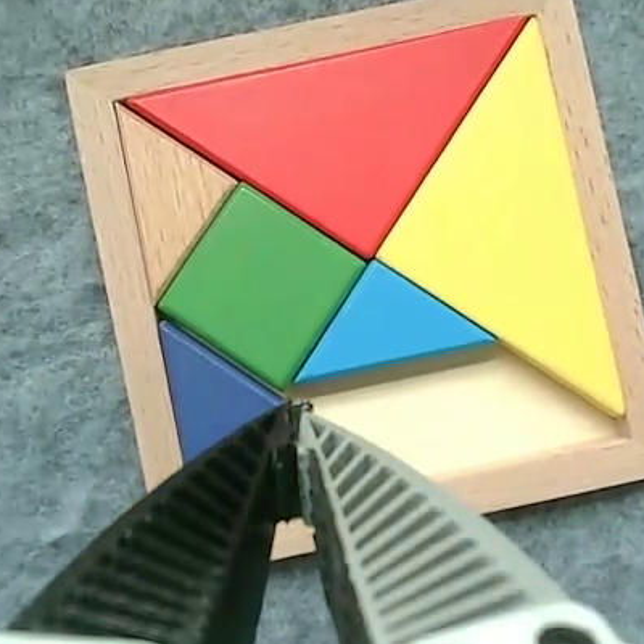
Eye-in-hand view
what depth is the red triangle seen at [338, 118] at
(in centimeters) Roughly is fine.
17cm
What depth would a depth sensor at the camera report for the square wooden tray, in centimeters? Roughly is fine.
17cm
Could you tell me whether the green square would fit into a gap 6cm wide? (Y/N)
Y
